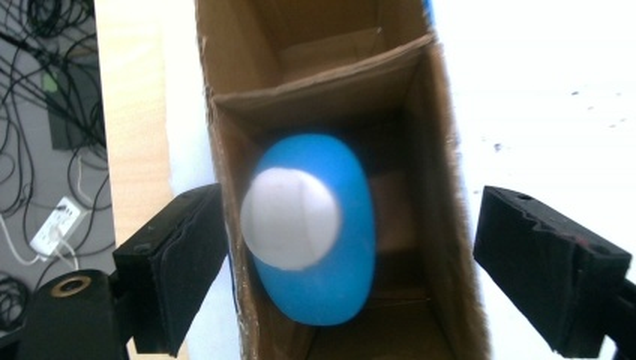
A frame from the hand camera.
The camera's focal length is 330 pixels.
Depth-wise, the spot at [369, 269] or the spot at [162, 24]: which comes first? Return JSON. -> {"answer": "spot at [369, 269]"}
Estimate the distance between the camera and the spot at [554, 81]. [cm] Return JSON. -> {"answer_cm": 27.3}
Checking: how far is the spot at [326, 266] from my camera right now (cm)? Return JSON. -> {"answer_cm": 12.0}
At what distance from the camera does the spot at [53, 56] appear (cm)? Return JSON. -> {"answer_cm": 108.3}
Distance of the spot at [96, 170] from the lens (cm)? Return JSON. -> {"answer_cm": 109.2}
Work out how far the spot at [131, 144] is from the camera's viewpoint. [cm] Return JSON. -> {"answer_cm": 35.4}
